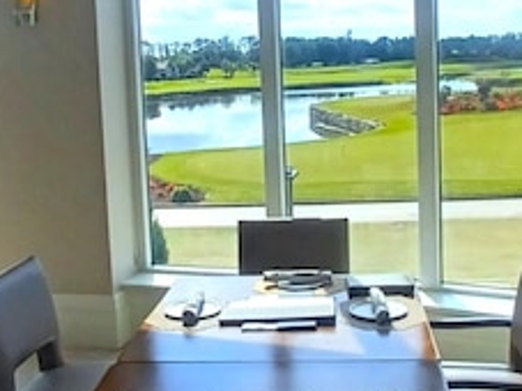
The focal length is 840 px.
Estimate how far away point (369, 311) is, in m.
2.715
